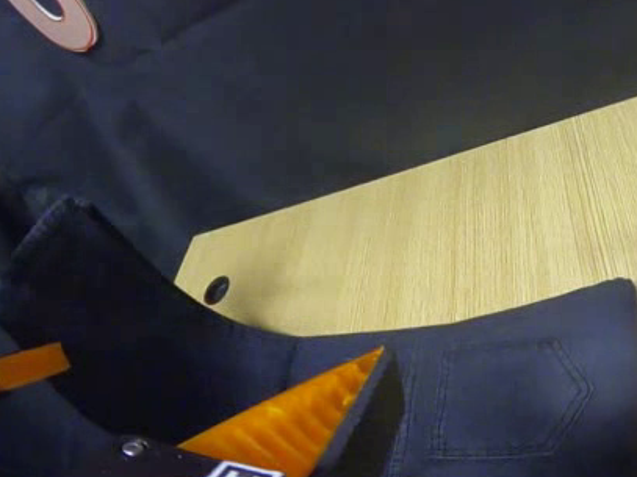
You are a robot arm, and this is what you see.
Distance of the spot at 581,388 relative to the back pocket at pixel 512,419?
Roughly 5.8 centimeters.
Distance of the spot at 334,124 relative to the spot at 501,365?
Roughly 37.2 centimeters.
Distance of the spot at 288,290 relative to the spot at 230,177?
Roughly 21.9 centimeters.
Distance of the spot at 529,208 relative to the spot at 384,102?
Roughly 21.2 centimeters.
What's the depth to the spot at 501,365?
37.3 centimeters from the camera.
